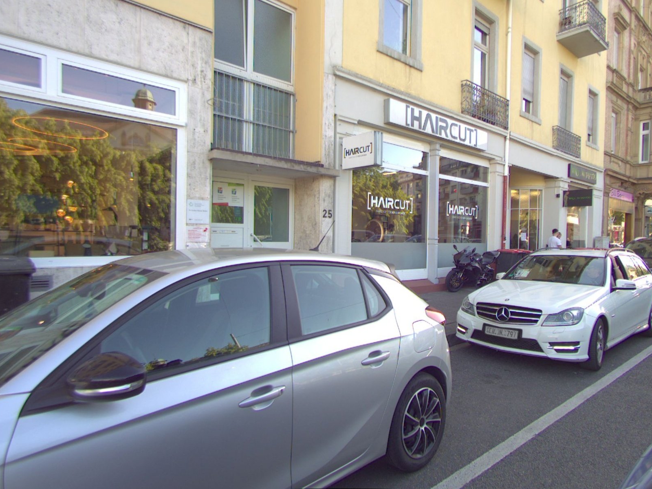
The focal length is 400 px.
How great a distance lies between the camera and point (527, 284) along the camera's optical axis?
5.44 meters

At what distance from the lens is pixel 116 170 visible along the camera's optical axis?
32.6 feet

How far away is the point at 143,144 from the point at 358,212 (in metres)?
8.77

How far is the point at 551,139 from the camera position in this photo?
45.9 feet

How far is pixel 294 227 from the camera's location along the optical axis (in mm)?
8366

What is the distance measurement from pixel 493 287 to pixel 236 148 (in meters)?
4.35

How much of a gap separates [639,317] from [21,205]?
16442mm

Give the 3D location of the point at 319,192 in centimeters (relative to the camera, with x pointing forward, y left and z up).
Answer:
(776, 13, 96)

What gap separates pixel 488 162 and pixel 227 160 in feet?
27.1

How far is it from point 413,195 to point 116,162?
23.5ft

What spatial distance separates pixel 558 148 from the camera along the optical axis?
14.0m

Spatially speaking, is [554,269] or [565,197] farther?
[565,197]

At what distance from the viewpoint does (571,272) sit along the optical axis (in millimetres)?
6616

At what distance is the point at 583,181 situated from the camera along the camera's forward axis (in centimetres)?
1645

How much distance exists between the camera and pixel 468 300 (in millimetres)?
5699

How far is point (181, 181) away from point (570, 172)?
14.7 m

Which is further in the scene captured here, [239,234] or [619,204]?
[619,204]

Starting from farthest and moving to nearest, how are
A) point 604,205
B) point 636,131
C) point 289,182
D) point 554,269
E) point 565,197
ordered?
point 636,131
point 604,205
point 565,197
point 289,182
point 554,269

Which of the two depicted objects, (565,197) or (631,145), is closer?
(565,197)

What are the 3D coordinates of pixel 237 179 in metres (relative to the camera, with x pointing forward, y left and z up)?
(7.57, 1.64, 1.15)

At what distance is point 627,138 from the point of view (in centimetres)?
1949

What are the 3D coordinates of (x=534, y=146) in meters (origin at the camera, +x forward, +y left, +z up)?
(13.12, -6.91, 3.13)

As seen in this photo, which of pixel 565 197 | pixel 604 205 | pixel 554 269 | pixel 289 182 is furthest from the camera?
pixel 604 205
